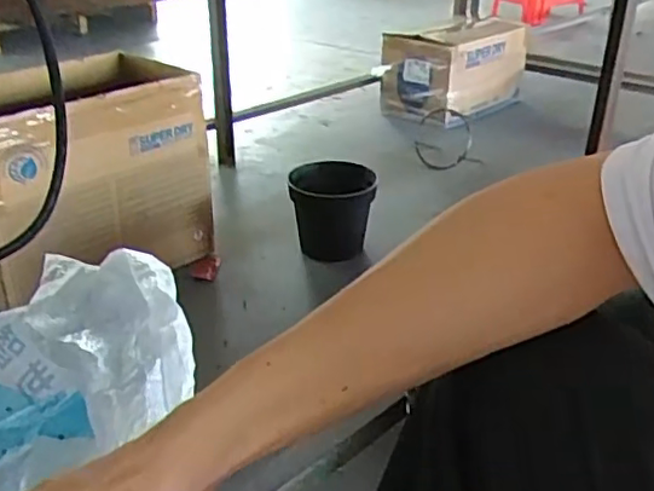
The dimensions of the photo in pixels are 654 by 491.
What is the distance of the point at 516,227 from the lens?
0.336 meters

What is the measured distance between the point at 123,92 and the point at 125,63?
10.80 inches

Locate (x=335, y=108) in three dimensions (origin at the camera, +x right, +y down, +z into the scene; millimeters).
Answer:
(31, -514, 2660)

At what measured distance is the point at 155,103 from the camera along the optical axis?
1.410 metres

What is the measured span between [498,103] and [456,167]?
2.548 feet

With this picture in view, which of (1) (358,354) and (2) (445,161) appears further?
(2) (445,161)

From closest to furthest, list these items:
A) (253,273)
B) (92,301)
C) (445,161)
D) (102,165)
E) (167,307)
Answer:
(167,307)
(92,301)
(102,165)
(253,273)
(445,161)

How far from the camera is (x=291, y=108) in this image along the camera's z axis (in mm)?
2598

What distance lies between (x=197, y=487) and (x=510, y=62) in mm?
2621

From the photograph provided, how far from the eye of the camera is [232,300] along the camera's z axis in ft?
4.789

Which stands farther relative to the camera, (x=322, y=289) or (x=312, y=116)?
(x=312, y=116)

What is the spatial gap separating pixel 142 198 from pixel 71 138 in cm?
19.4

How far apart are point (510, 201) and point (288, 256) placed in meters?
1.310

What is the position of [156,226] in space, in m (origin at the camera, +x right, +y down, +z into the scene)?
(-0.363, -0.040, 1.496)

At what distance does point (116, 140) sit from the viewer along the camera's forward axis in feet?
4.507

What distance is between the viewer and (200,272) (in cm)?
153.8

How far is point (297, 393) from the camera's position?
13.31 inches

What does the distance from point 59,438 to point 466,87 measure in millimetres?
2213

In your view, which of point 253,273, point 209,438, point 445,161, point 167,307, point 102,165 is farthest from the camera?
point 445,161

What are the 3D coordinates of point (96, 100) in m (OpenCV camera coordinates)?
(-0.438, -0.274, 1.330)

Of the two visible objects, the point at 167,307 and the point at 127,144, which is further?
the point at 127,144

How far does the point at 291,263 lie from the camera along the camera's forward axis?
1.576m

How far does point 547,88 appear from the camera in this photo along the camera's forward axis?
8.651 feet
